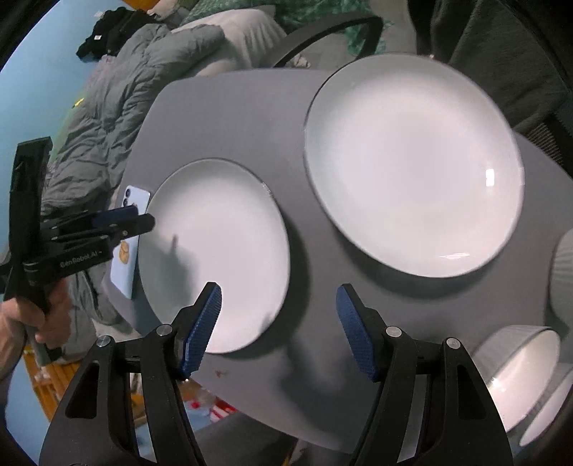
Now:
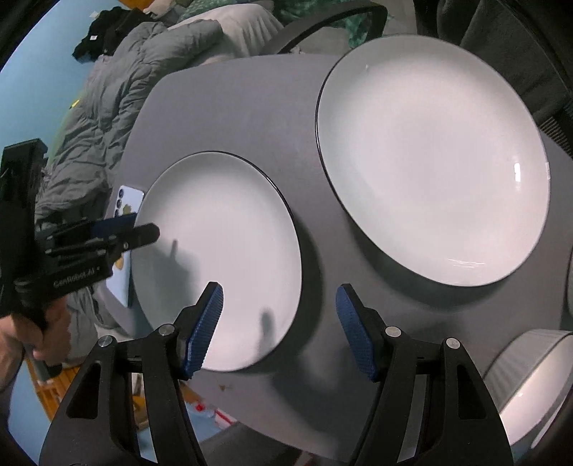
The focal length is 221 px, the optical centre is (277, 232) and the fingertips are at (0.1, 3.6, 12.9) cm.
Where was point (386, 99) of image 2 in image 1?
[370, 113]
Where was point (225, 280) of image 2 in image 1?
[223, 276]
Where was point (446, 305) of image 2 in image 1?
[427, 296]
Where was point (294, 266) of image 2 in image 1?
[283, 261]
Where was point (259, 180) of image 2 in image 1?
[255, 186]
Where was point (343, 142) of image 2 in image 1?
[329, 154]
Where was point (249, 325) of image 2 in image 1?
[244, 315]
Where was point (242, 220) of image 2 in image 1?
[240, 221]
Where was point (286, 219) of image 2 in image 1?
[278, 222]
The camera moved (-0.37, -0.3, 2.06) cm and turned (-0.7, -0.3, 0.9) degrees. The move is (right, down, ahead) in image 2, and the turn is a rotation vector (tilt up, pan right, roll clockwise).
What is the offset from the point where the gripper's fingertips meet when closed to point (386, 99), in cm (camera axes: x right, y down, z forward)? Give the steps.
Same point in image 1: (370, 113)
Lens distortion: too large to triangulate
Depth: about 11.2 cm
Right of the camera: about 7.1 cm
Down from the camera: about -8.6 cm
Offset = (right, down, depth) - fingertips = (7.1, -8.6, 11.2) - (0.1, 3.6, 12.9) = (7.0, -12.2, -1.7) cm
If I closed now, would that point be between the fingertips? no
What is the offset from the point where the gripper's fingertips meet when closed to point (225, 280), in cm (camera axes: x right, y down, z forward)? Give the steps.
Same point in image 1: (223, 276)
Lens distortion: small
With the camera's turn undone = (223, 276) rotated by (0.7, 0.3, -0.9) degrees = (225, 274)
Shift in y = 274 - 280 = -6 px, too small to triangulate
Depth: about 16.8 cm
Right of the camera: about -4.1 cm
Down from the camera: about 3.8 cm
Offset = (right, down, depth) - fingertips = (-4.1, 3.8, 16.8) - (0.1, 3.6, 12.9) = (-4.2, 0.2, 3.9) cm
If I closed now, would that point be between the fingertips? no
